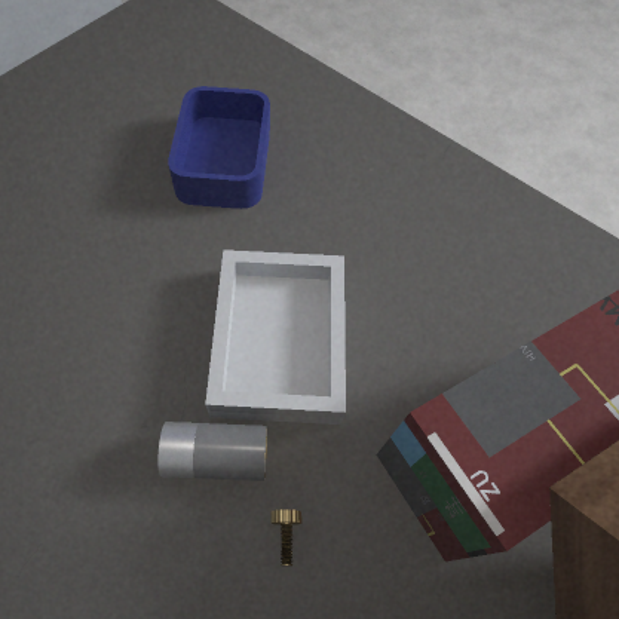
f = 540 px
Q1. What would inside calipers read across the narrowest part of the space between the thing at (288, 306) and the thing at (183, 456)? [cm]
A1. 0.7

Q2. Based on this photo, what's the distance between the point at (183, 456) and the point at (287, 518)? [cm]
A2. 5.6

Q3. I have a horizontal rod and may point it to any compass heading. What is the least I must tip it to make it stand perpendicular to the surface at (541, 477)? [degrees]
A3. 90

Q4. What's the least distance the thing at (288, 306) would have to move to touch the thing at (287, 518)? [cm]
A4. 4.5

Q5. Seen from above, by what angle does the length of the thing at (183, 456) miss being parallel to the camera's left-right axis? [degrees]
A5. 0

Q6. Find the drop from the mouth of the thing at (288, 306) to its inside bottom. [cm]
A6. 1.5

